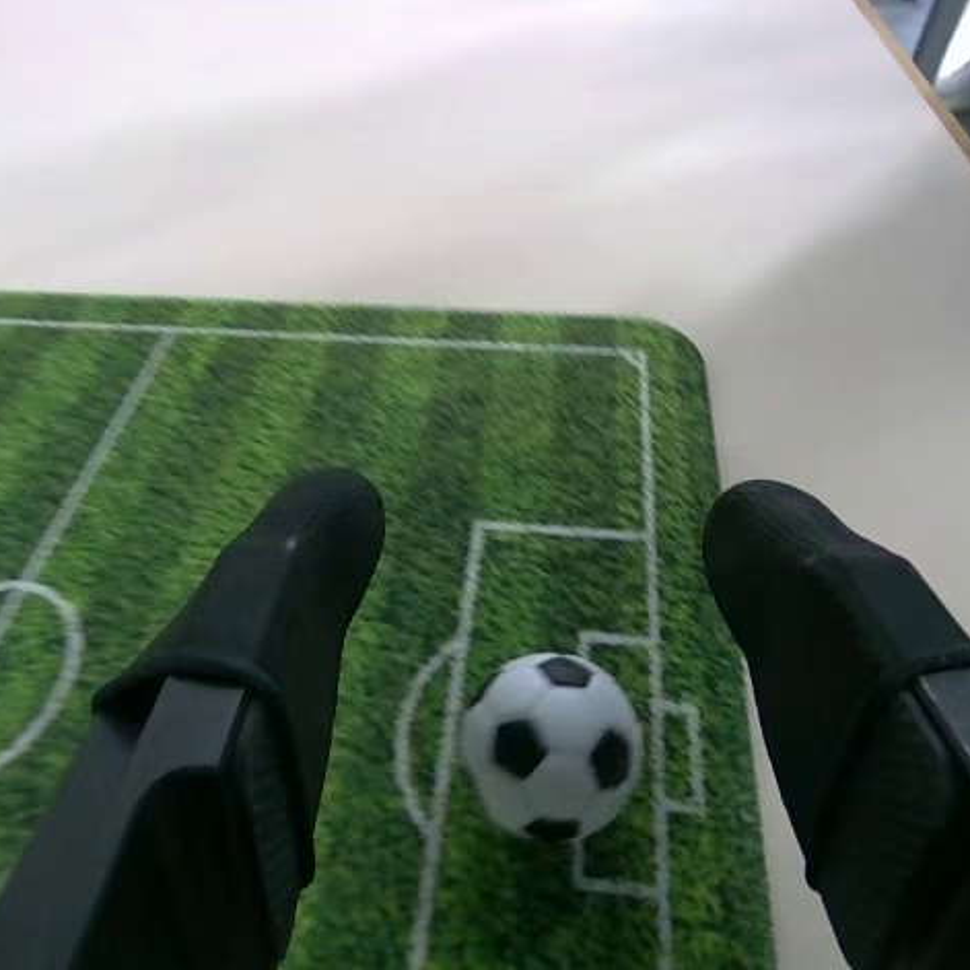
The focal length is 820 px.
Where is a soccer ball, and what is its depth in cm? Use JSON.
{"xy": [548, 742], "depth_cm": 10.8}
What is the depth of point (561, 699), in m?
0.11
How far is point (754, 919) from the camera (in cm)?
10.1
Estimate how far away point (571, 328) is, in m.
0.19
